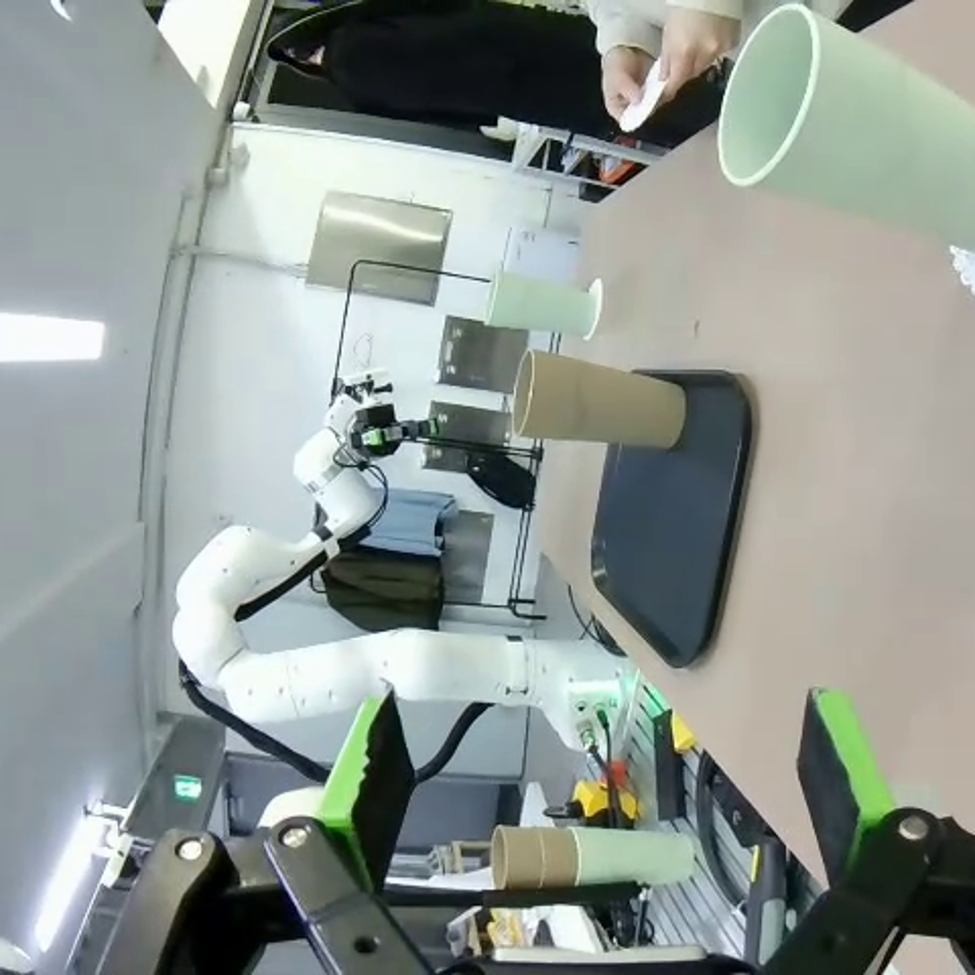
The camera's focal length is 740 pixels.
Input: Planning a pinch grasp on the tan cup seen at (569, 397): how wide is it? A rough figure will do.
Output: roughly 3 inches
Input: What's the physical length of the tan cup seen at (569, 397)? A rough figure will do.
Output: roughly 7 inches
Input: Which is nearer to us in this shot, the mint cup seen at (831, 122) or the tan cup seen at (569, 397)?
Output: the mint cup
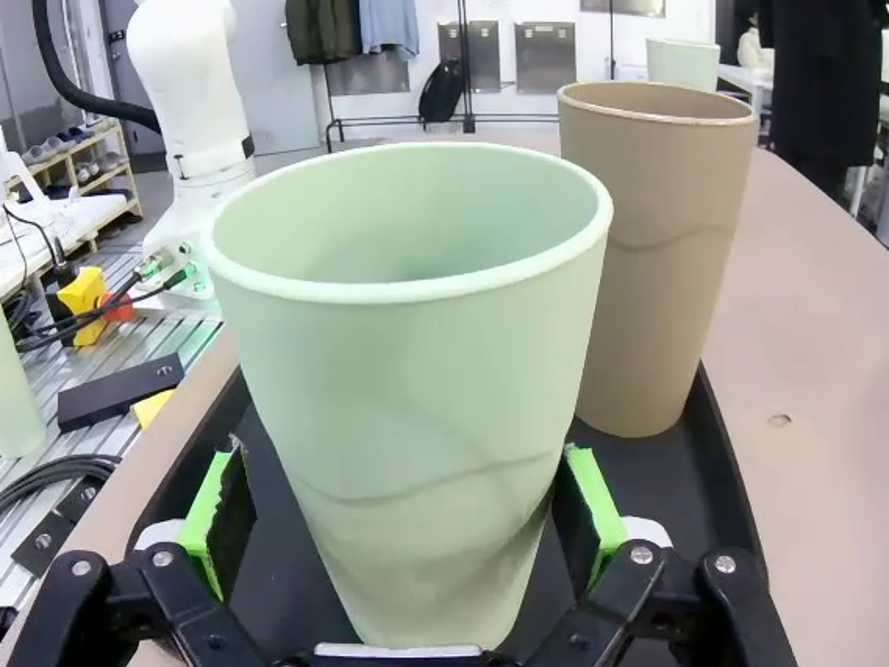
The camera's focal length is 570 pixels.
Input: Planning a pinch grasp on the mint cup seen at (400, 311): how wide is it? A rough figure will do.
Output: roughly 3 inches
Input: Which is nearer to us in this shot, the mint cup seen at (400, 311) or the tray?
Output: the mint cup
